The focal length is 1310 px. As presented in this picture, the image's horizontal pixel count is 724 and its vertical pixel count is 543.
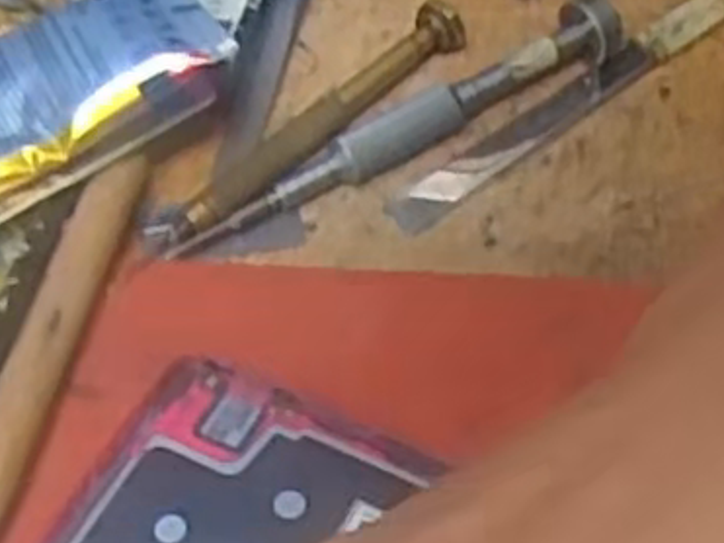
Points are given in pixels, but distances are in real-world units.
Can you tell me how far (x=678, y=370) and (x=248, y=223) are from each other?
14.1 cm

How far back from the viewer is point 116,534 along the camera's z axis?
0.25 metres

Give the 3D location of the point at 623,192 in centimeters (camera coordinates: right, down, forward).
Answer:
(6.3, -1.9, 31.3)

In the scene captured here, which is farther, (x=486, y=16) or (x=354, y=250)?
(x=486, y=16)

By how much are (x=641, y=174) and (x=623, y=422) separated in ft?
0.48

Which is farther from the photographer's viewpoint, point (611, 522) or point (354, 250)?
point (354, 250)

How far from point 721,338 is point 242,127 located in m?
0.17

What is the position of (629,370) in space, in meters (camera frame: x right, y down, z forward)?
(0.039, 0.014, 0.192)

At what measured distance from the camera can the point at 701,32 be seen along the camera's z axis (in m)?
0.34

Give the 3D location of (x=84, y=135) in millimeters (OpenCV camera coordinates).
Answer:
(-62, -30, 291)

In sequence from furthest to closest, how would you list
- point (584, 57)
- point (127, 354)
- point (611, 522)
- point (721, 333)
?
point (584, 57), point (127, 354), point (721, 333), point (611, 522)

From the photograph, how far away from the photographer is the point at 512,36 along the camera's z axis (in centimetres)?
34.8

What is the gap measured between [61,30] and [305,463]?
0.12 m

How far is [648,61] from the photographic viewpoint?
0.34 m

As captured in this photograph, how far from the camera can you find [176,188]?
316mm

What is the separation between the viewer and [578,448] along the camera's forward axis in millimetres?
179

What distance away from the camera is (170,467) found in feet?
0.86

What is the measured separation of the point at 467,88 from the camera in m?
0.32

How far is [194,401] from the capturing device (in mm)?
271

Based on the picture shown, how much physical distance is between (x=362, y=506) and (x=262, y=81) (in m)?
0.12

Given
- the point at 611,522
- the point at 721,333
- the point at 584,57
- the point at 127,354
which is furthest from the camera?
the point at 584,57

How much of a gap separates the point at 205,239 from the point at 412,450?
0.07 meters

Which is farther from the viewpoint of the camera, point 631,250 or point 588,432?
point 631,250
